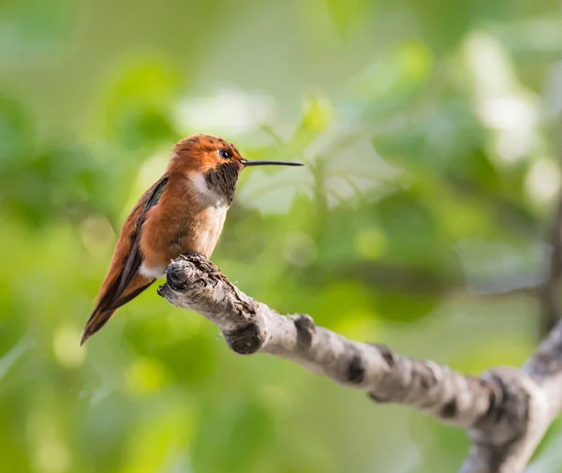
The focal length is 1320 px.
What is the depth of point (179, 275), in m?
0.329
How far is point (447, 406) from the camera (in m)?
0.424
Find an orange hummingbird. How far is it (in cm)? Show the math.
Position in the image: (172, 220)
Endpoints: (81, 344), (232, 145)
Size in pixels = sqrt((232 - 81)**2 + (344 - 145)**2) = 250 px
True size ~ 7.2 cm
Depth = focal length * true size / size in pixels = 1320 * 7.2 / 250 = 38.0 cm
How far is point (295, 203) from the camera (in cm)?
52.8
